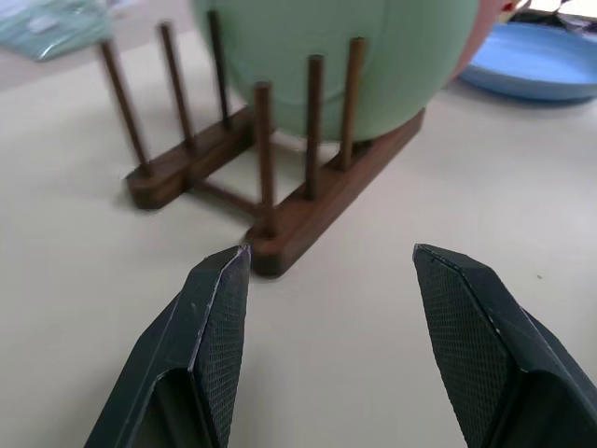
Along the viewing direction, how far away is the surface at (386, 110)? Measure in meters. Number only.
0.213
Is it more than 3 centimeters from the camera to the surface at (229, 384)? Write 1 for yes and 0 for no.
1
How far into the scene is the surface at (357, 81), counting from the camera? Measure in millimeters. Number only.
195
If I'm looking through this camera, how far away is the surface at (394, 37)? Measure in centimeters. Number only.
17.9
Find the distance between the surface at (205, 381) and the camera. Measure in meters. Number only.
0.062
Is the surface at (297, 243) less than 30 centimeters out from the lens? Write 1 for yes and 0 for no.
1
